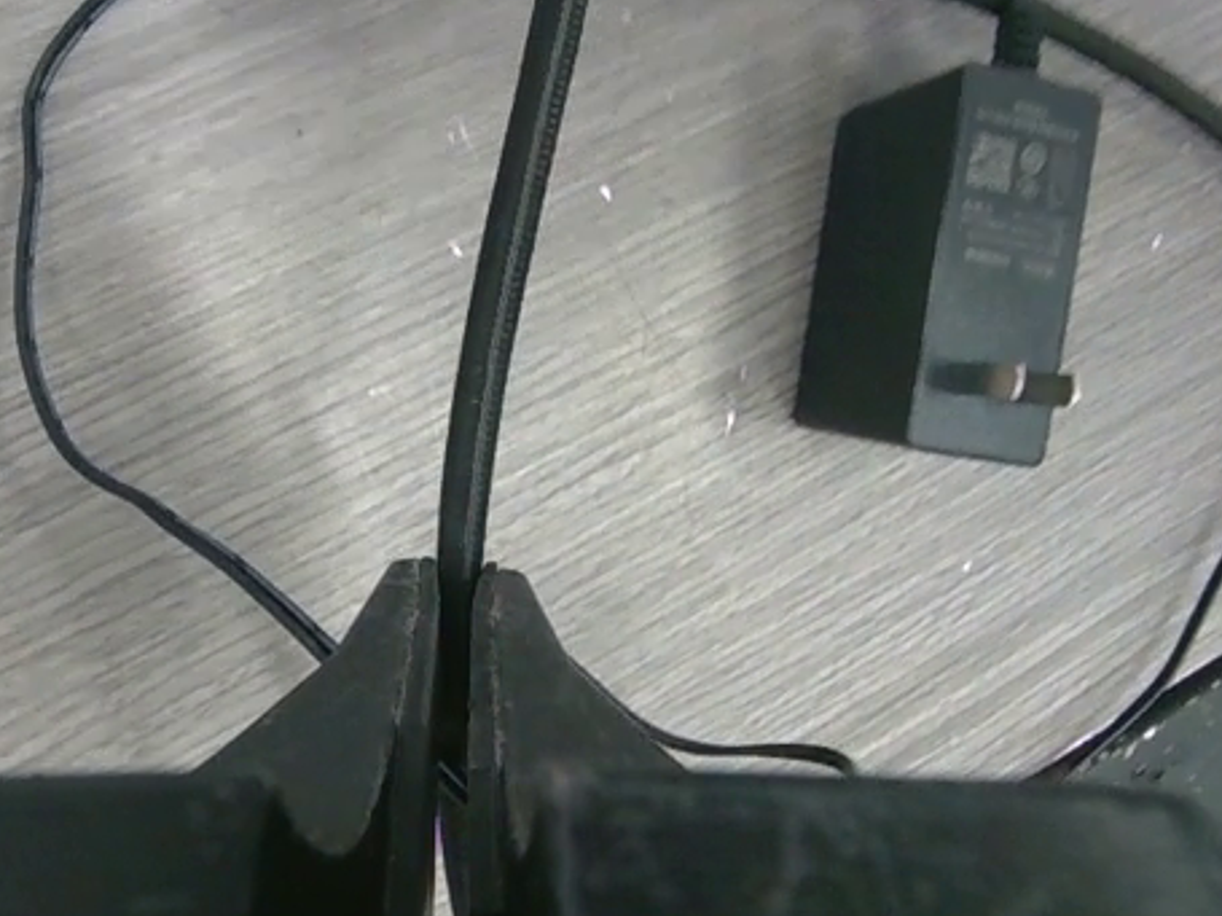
### What's the black power adapter's width in m? Digits only.
0.05

### Report the longest visible dimension of the black power adapter. Measure in m. Digits only.
0.07

